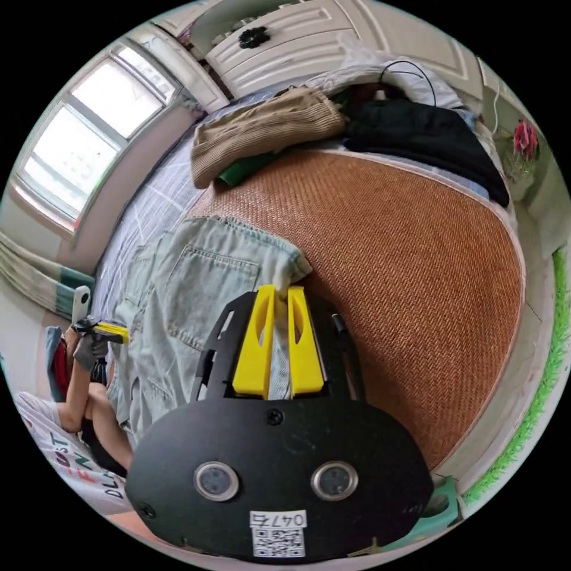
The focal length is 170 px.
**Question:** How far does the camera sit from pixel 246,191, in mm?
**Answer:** 242 mm

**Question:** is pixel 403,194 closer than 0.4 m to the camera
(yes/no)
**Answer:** Yes

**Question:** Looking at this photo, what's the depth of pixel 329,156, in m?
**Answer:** 0.200 m

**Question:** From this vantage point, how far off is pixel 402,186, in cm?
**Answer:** 14.4 cm

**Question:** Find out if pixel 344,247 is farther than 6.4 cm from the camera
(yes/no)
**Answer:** Yes

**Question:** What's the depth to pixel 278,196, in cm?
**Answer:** 20.9 cm

